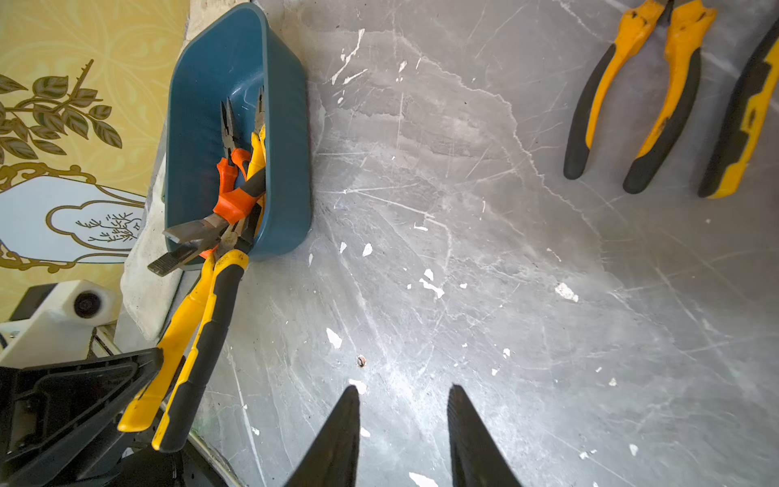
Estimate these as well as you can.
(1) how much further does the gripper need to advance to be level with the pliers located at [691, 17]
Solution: 14.0 centimeters
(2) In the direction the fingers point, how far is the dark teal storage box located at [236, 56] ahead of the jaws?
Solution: 31.2 centimeters
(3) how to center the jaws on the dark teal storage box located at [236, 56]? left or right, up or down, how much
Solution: Left 19.0 centimeters; up 12.9 centimeters
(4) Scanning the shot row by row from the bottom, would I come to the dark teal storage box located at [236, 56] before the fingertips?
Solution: No
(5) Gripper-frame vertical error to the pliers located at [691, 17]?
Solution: Up 12.8 centimeters
